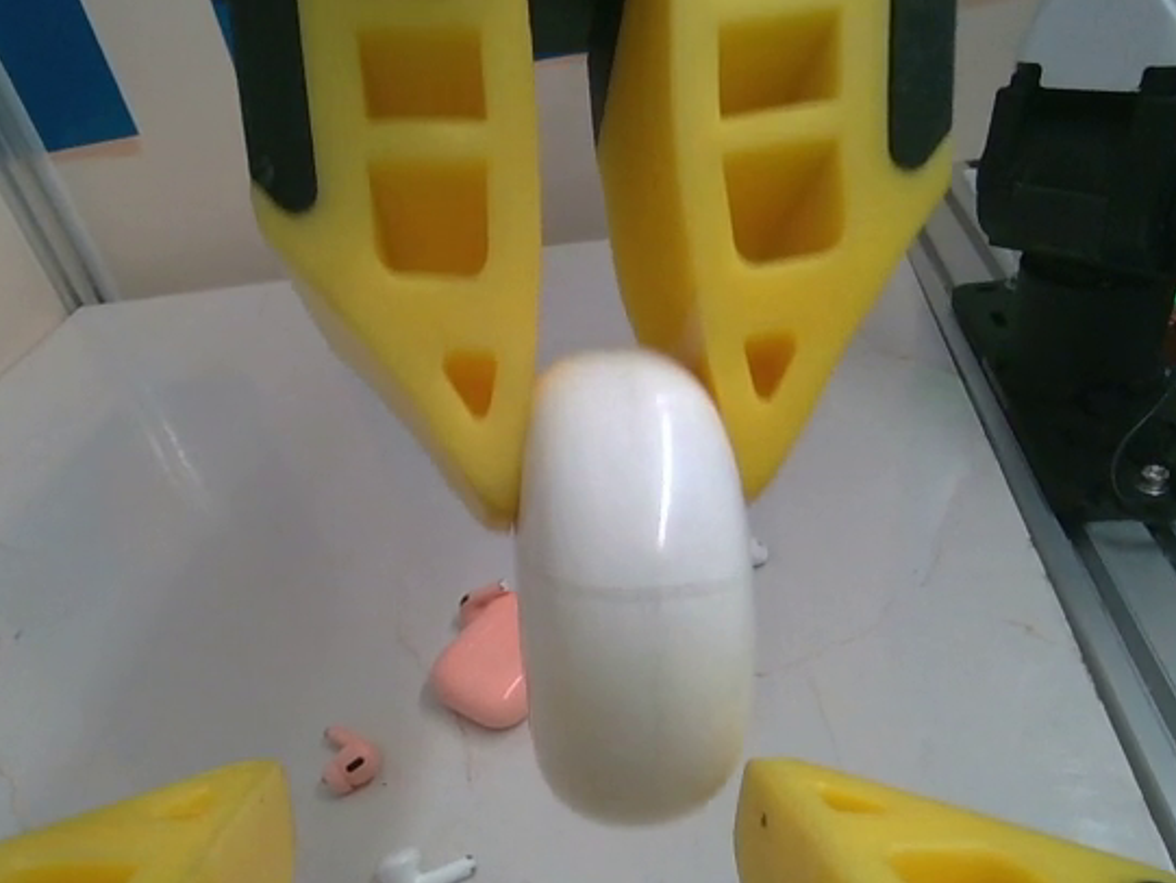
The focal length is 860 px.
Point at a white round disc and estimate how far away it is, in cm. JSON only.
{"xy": [635, 586], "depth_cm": 6.7}
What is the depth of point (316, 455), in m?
0.512
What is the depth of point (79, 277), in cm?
82.3
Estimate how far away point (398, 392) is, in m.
0.081
